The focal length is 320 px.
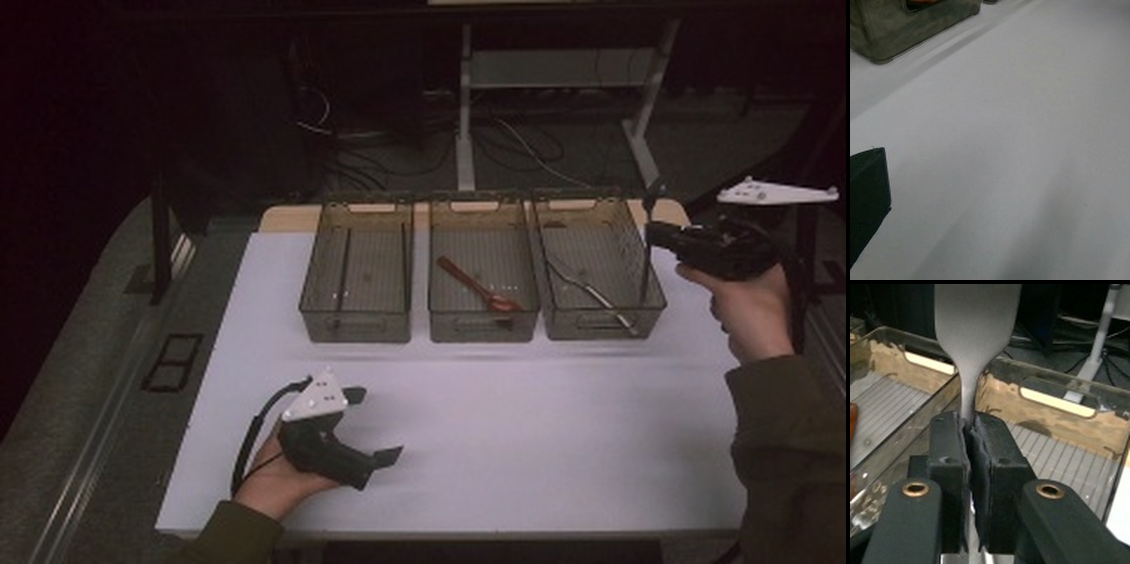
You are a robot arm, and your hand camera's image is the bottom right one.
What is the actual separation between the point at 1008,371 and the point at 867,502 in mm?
212

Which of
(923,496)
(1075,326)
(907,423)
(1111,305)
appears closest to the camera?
(923,496)

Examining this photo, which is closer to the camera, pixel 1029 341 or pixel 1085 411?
pixel 1085 411

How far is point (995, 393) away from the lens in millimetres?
398

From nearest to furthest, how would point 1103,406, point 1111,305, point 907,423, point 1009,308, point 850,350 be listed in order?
point 1009,308, point 907,423, point 1103,406, point 850,350, point 1111,305

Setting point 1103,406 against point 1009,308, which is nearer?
point 1009,308

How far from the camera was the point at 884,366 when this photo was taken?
1.500 ft

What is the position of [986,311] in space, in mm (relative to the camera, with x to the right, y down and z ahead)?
(-1, -33, 96)

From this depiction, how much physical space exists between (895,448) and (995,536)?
0.211 metres

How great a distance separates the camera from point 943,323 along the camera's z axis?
3.75 inches

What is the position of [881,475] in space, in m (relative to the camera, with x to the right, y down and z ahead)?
(-0.085, 0.041, 0.246)

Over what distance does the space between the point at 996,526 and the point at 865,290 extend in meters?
1.775

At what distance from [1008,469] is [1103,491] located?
28.4cm

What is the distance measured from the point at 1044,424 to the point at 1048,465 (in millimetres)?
53

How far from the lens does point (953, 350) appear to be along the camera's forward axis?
99 millimetres

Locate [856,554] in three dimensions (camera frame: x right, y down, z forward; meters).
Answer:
(-0.026, 0.026, 0.061)

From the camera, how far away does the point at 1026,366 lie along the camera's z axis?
358 mm

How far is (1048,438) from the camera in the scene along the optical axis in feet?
1.259

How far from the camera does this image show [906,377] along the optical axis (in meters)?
0.453

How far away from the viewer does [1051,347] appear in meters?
1.868

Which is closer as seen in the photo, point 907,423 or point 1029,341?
point 907,423

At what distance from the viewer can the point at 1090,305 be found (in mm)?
2054
